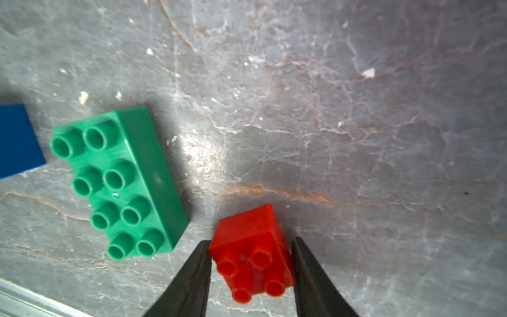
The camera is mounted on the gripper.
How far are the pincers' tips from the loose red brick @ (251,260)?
2.2cm
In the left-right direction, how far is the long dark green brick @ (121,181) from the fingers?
5.5cm left
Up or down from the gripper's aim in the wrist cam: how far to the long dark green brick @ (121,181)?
4.5cm up
